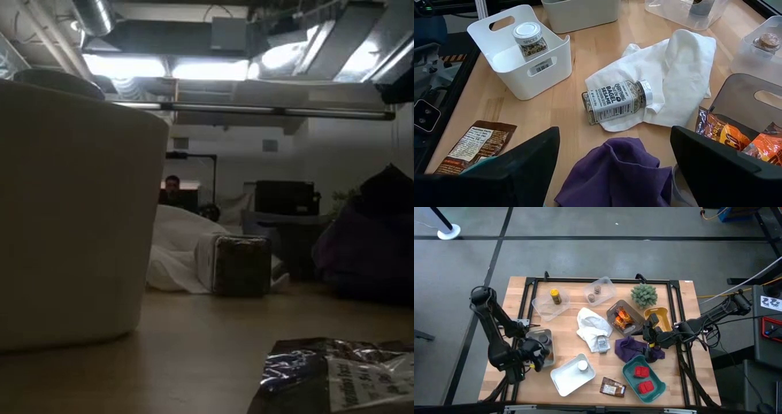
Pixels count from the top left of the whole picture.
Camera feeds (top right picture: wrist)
(1) Left or right of the gripper: the labelled jar at x=619, y=101?
Solution: right
(2) Sighting down the gripper, is the purple cloth at x=615, y=167 within 5 centimetres of that line? True or false?
Solution: False
(3) Do you know how far the fingertips are from the white-capped jar at x=530, y=39 (centimeters)? Leave out the unit.
Solution: 24.2
(4) How far in the gripper's pointing direction does the labelled jar at x=619, y=101 lie beyond the fingertips (centimeters)? Leave out the unit.
Solution: 17.0
